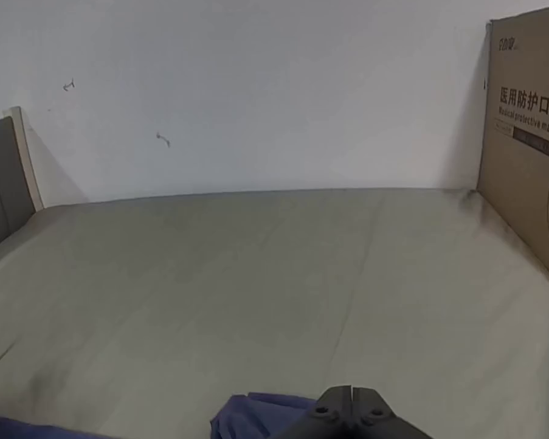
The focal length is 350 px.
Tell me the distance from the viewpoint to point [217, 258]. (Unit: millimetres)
648 mm
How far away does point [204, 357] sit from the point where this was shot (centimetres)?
41.5 cm
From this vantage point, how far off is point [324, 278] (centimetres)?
54.8 cm
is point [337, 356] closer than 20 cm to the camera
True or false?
False
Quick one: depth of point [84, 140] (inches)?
41.3 in
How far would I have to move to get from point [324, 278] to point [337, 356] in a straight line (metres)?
0.171 m
